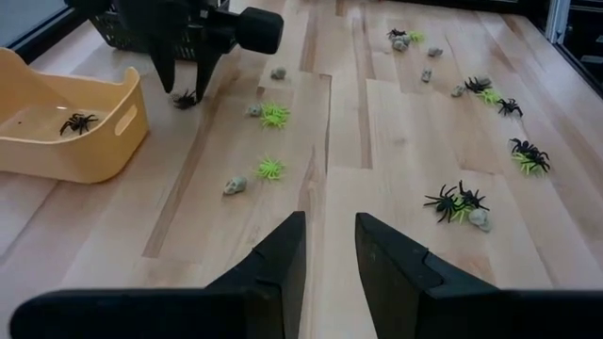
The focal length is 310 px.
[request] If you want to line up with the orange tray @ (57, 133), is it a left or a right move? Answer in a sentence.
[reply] Aligning the TCP with the orange tray @ (57, 133) requires a shift to the left.
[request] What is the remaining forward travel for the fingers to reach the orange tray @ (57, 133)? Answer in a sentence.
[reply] The forward distance from the fingertips along the gripper's axis to the orange tray @ (57, 133) is 18.2 centimeters.
